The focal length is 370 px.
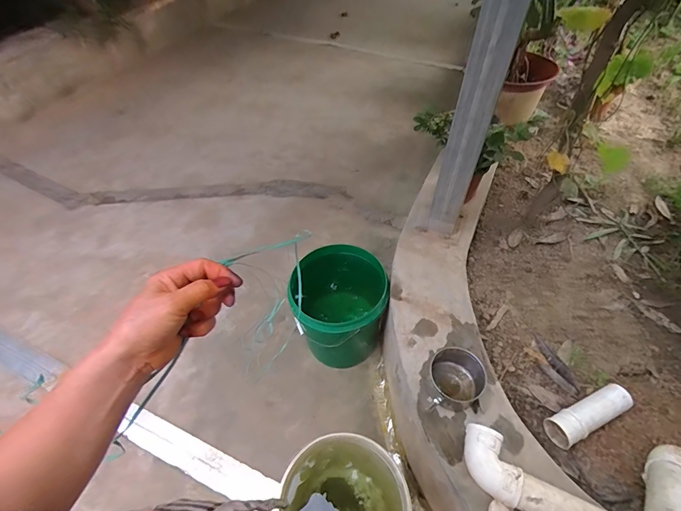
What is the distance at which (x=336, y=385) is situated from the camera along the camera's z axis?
135.2cm

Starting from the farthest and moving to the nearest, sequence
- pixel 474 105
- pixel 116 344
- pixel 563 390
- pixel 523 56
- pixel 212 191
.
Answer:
1. pixel 212 191
2. pixel 523 56
3. pixel 563 390
4. pixel 474 105
5. pixel 116 344

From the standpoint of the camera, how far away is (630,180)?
184.1cm

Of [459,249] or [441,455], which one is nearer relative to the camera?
[441,455]

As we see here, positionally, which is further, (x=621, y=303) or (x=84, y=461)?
(x=621, y=303)

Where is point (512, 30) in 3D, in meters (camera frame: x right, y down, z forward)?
(0.397, -0.521, 0.844)

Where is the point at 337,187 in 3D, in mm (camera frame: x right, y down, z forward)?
(-20, -418, 2231)

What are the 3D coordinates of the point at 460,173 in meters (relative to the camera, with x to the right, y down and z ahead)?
(0.376, -0.254, 1.140)

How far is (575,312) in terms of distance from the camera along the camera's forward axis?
4.330 ft

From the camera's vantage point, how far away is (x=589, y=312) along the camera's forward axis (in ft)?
4.352

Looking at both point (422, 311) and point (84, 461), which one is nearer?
point (84, 461)

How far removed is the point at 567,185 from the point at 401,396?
97.1 cm

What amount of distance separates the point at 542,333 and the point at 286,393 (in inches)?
36.73

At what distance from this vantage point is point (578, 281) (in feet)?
4.650

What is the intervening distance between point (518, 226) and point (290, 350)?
1091 millimetres

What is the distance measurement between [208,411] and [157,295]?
1.172m

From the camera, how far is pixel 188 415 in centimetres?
131.6

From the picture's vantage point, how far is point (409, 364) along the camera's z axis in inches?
41.33

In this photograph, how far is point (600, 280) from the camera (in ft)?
4.700

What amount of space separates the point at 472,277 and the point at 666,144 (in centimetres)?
173.7

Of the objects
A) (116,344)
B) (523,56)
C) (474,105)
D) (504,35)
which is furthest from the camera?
(523,56)

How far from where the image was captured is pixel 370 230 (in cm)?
195.5

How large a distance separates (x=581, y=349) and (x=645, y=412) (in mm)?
227
